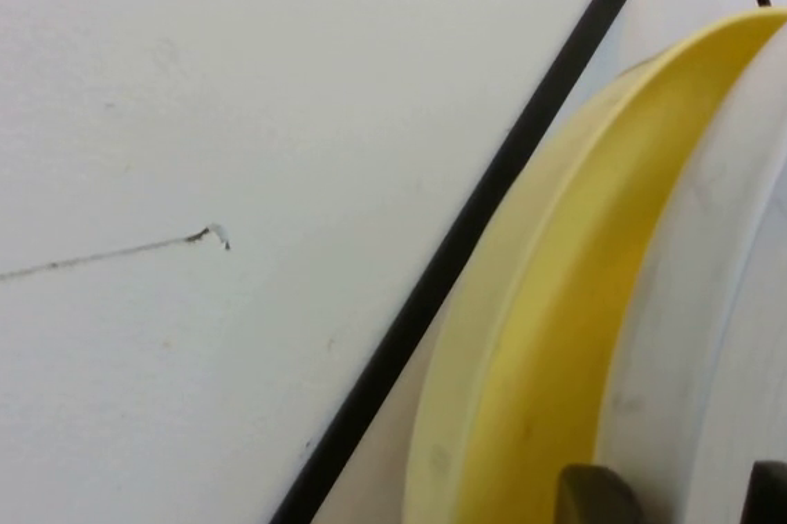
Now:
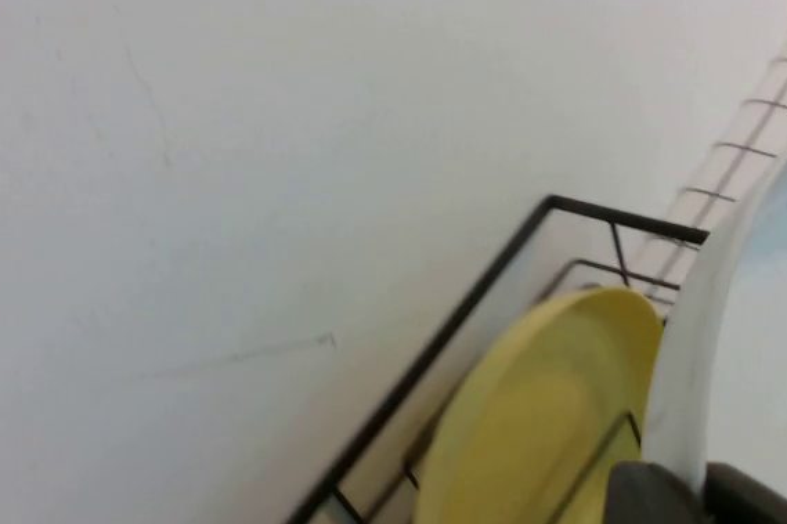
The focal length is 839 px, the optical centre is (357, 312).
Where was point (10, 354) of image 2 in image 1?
out of view
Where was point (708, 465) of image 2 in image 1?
on the gripper
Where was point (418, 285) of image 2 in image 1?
[406, 123]
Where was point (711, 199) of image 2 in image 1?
out of view
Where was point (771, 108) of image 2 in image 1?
out of view
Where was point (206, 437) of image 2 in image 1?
out of view
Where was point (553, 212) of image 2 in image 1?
out of view
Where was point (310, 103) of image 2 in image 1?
out of view
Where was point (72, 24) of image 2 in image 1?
out of view
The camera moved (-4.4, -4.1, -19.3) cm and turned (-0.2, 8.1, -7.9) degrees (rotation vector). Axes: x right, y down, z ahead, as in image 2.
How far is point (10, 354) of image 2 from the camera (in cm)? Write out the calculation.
Same point in image 1: out of view, so can't triangulate
Depth: about 28.6 cm
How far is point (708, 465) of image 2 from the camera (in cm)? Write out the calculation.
Same point in image 1: it moves with the camera, so can't triangulate
Depth: about 11.3 cm
